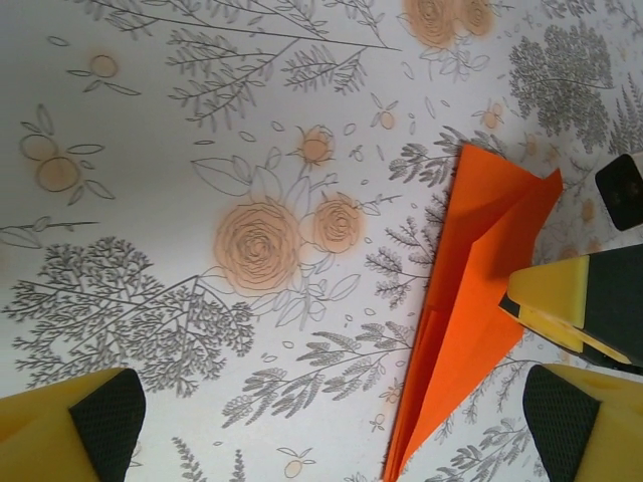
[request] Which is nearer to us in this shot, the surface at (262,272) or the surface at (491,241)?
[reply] the surface at (262,272)
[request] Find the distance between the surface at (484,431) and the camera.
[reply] 252 millimeters
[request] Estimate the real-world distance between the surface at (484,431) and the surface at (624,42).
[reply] 368 millimeters
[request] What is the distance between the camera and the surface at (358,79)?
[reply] 199 millimeters
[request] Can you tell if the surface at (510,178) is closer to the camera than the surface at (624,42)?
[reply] yes
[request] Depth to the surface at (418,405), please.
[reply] 215 millimeters
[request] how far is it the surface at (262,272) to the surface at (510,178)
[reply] 179 millimeters
